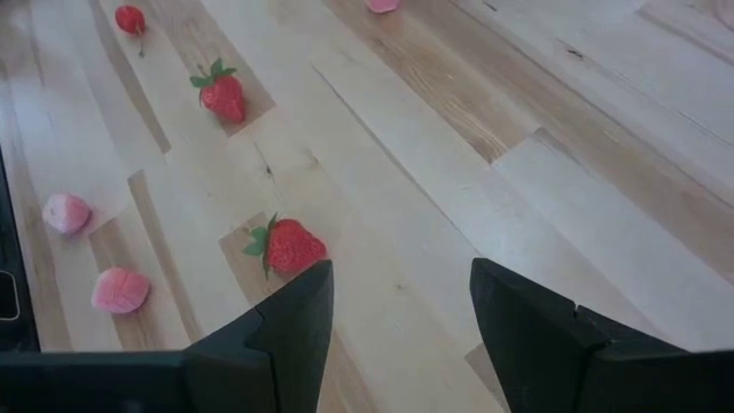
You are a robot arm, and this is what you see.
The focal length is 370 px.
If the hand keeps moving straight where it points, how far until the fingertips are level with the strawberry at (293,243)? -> Roughly 10.5 centimetres.
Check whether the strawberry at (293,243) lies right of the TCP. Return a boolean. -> false
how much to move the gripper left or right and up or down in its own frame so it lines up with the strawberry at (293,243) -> 5.6 centimetres left, 4.1 centimetres down.
